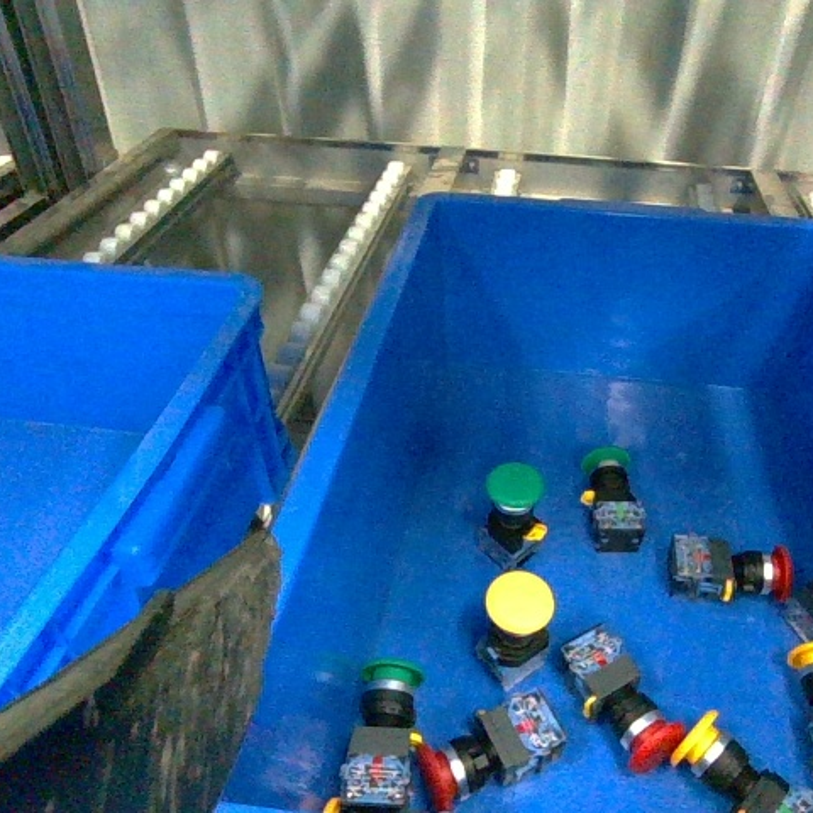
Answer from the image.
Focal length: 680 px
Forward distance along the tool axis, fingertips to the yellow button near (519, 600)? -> 22.2 cm.
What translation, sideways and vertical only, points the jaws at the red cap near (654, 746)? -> Right by 8.0 cm / down by 27.2 cm.
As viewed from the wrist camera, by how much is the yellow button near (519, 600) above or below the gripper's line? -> Down by 23.2 cm.
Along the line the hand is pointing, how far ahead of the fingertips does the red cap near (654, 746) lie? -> 15.1 cm.
